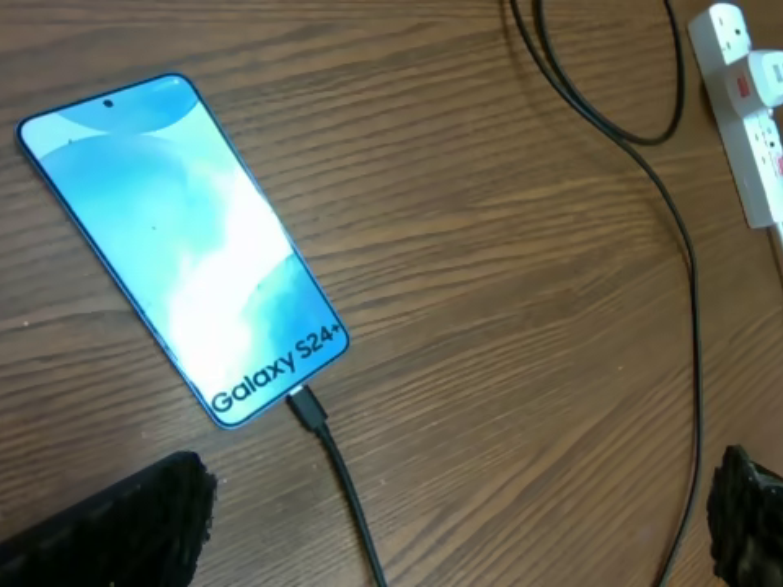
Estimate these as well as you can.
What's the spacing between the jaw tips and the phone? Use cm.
About 20.5 cm.
